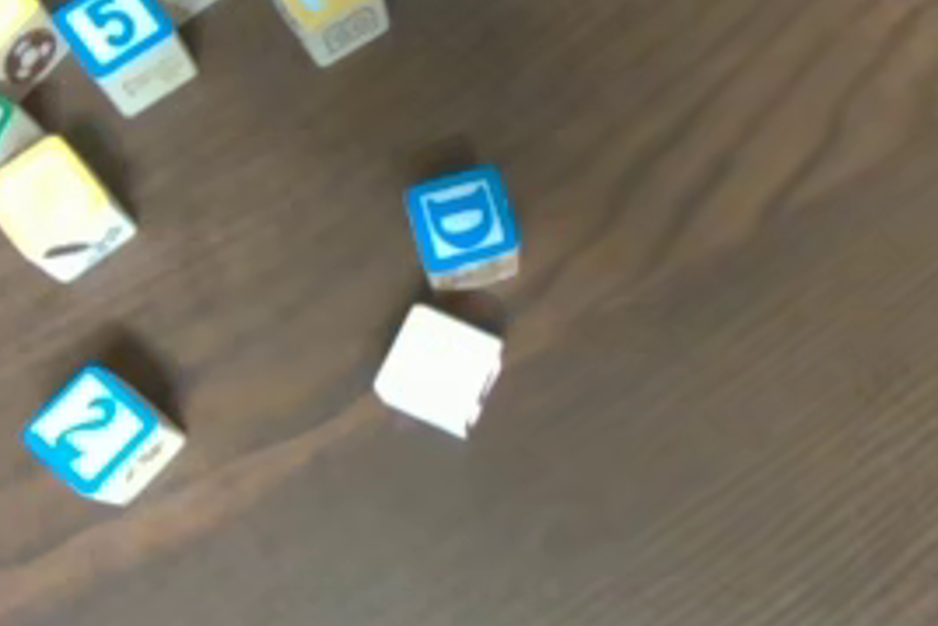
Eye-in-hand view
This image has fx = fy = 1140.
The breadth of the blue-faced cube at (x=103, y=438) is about 39 mm.
